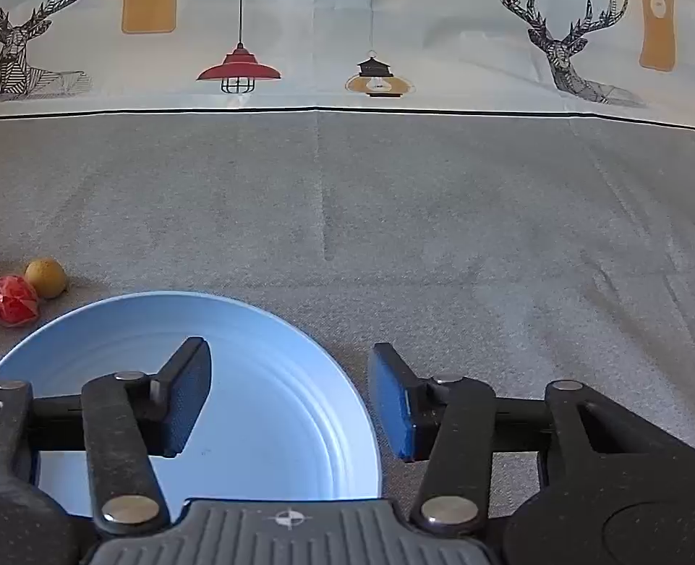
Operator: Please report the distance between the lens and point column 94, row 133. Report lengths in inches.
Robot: Around 16.6 in
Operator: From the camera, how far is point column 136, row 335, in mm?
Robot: Around 277 mm
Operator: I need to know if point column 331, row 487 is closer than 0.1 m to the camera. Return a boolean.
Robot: False
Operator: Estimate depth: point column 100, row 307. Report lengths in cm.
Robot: Around 26.9 cm
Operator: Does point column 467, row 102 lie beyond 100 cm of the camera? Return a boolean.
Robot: False
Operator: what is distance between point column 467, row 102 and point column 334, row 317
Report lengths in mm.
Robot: Around 291 mm
